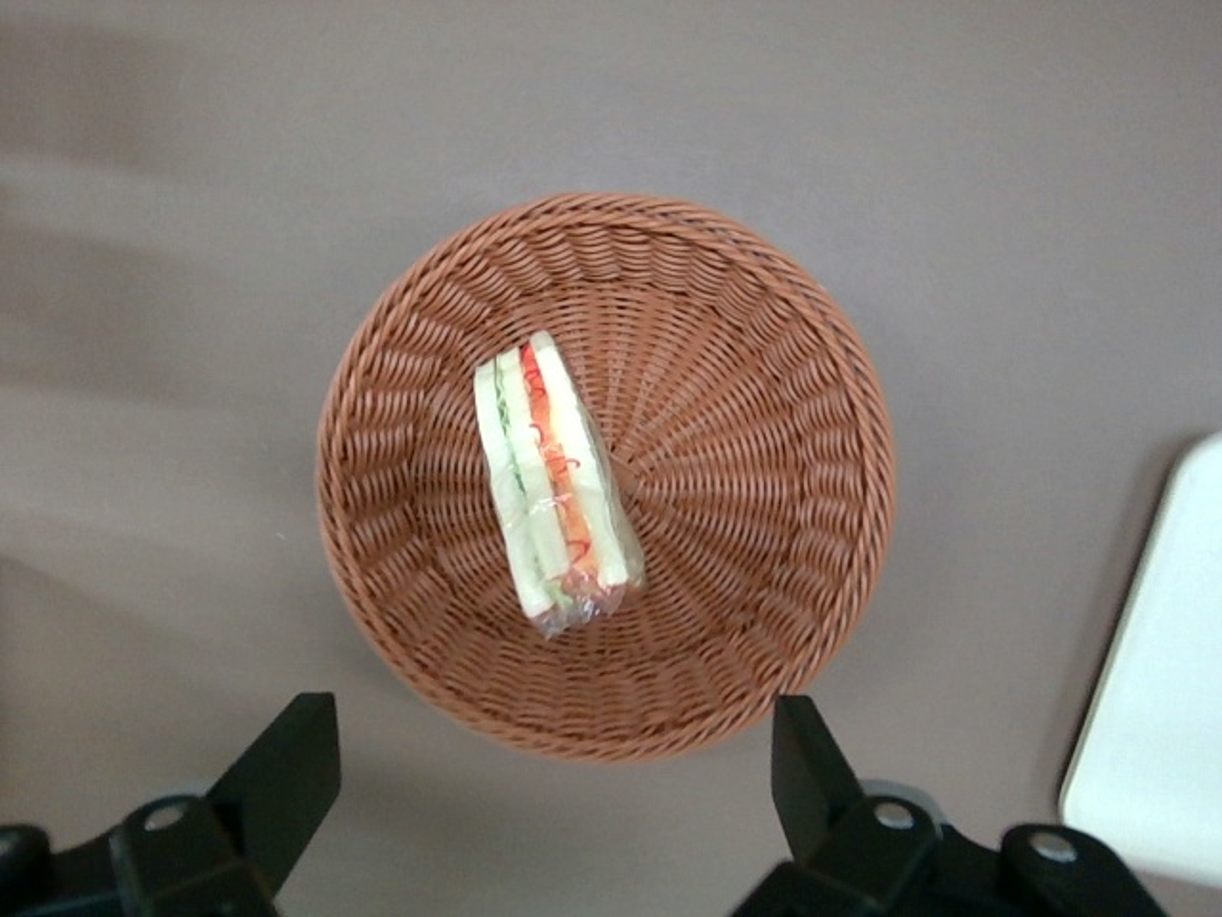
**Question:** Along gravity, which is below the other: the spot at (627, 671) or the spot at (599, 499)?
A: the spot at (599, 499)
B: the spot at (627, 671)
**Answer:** B

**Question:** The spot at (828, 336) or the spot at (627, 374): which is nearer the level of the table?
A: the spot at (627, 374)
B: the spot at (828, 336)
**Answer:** A

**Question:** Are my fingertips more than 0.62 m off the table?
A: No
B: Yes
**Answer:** A

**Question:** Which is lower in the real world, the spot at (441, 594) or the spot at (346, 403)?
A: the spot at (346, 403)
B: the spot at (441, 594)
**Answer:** B

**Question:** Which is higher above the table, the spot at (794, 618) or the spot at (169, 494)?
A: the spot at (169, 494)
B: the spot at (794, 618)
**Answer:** B

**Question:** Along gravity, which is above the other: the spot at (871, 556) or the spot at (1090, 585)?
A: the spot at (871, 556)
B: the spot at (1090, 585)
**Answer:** A

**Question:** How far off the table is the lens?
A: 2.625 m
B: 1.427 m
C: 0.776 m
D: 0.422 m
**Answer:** D

